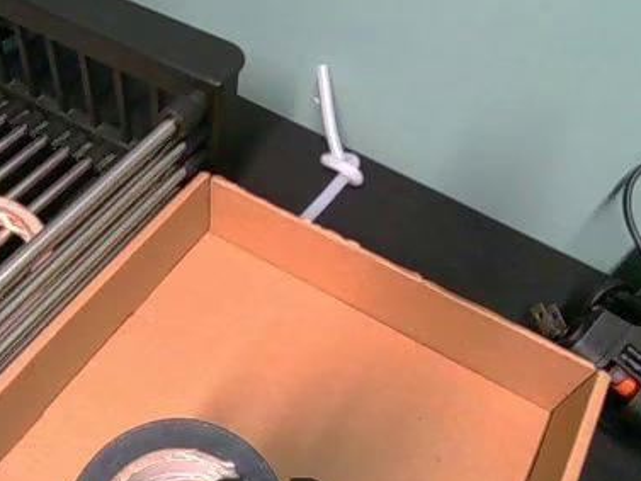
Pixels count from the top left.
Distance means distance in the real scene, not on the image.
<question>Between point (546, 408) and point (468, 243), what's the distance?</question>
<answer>approx. 99 mm</answer>
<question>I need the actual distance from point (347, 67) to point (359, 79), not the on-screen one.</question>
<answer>approx. 9 mm</answer>
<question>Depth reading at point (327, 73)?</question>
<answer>approx. 392 mm</answer>
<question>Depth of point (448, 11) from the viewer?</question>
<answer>approx. 335 mm</answer>
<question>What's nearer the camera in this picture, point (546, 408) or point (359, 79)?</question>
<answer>point (546, 408)</answer>
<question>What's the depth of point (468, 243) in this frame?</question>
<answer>approx. 370 mm</answer>
